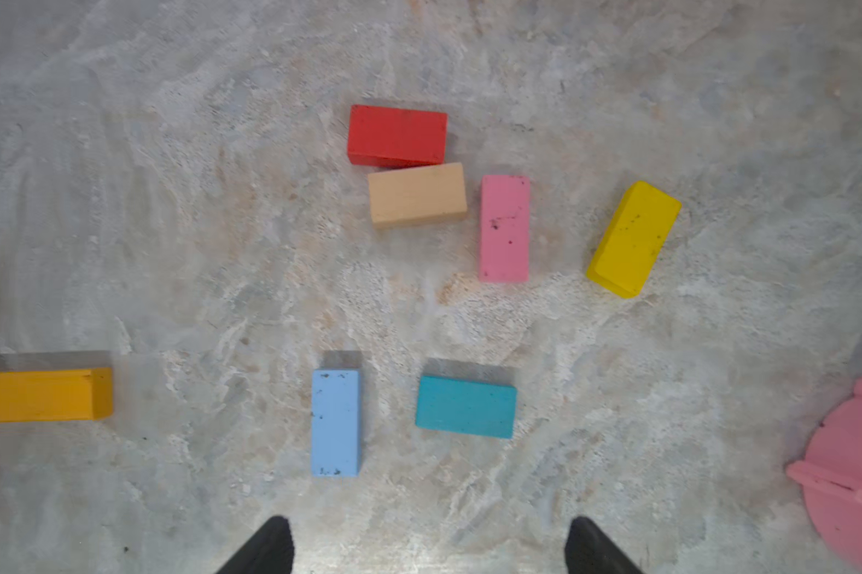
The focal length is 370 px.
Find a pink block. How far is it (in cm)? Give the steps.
Position in the image: (505, 189)
Opposite edges: (503, 281), (505, 175)
Size in pixels = sqrt((505 - 503)^2 + (281 - 175)^2) = 106 px
Real size ≈ 6.2 cm
Depth = focal length * real size / size in pixels = 370 * 6.2 / 106 = 21.6 cm
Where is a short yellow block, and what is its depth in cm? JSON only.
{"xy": [1, 394], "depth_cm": 22.9}
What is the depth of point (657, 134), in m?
0.244
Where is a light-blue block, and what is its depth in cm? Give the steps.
Position in the image: (337, 384)
Opposite edges: (311, 422), (359, 423)
Size in pixels = sqrt((359 - 311)^2 + (423 - 422)^2) = 48 px
Real size ≈ 3.0 cm
Depth = focal length * real size / size in pixels = 370 * 3.0 / 48 = 23.1 cm
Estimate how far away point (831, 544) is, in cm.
23.0
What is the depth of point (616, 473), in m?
0.237
